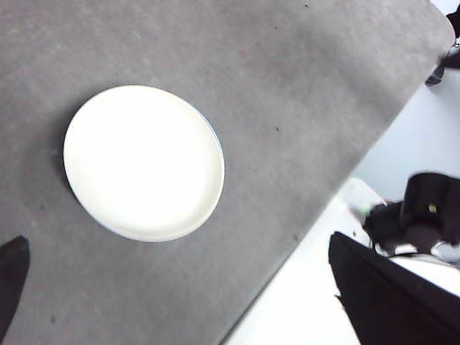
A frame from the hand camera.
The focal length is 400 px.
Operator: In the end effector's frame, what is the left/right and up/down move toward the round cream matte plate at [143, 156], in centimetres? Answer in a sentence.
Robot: The gripper should go 4.9 cm to the left and 12.0 cm down.
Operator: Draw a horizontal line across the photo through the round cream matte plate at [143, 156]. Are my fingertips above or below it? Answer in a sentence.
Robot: In the photo, the fingertips are below the round cream matte plate at [143, 156].
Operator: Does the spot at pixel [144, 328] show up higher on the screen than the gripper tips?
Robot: No.
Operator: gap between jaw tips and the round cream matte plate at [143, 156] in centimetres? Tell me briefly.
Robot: About 39.6 cm from the round cream matte plate.
